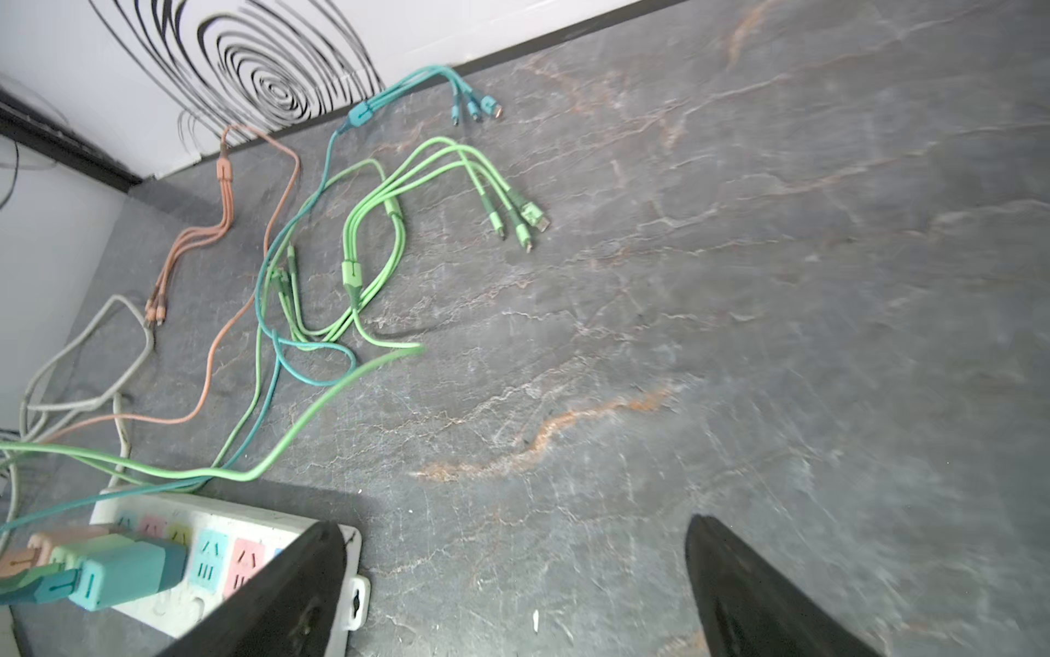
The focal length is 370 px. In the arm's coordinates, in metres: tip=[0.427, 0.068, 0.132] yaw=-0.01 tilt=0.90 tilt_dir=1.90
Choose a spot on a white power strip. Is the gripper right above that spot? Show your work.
White power strip: at (231, 537)
Spot straight below the gripper: (598, 503)
Error right in the image ≈ -0.259 m
Error up in the image ≈ -0.024 m
Image right, in the arm's axes = (cos(yaw), sin(yaw)) = (cos(-0.01), sin(-0.01)) = (1.000, -0.010)
Image up, in the arm's axes = (-sin(yaw), cos(yaw)) = (0.010, 1.000)
Move = error right * image right + error up * image up = -0.259 * (1.000, -0.010) + (-0.024) * (0.010, 1.000) = (-0.259, -0.021) m
Goal = tip + move = (0.427, 0.068) + (-0.259, -0.021) = (0.168, 0.047) m
Distance to move = sqrt((-0.259)^2 + (-0.021)^2) = 0.260 m
Lined up (within 0.02 m)? 0.260 >= 0.02, so no
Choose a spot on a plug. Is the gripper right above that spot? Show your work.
Plug: at (490, 105)
Spot straight below the gripper: (598, 503)
Error right in the image ≈ -0.062 m
Error up in the image ≈ 0.286 m
Image right, in the arm's axes = (cos(yaw), sin(yaw)) = (cos(-0.01), sin(-0.01)) = (1.000, -0.010)
Image up, in the arm's axes = (-sin(yaw), cos(yaw)) = (0.010, 1.000)
Move = error right * image right + error up * image up = -0.062 * (1.000, -0.010) + 0.286 * (0.010, 1.000) = (-0.059, 0.287) m
Goal = tip + move = (0.427, 0.068) + (-0.059, 0.287) = (0.368, 0.355) m
Distance to move = sqrt((-0.059)^2 + 0.287^2) = 0.293 m
Lined up (within 0.02 m)? 0.293 >= 0.02, so no
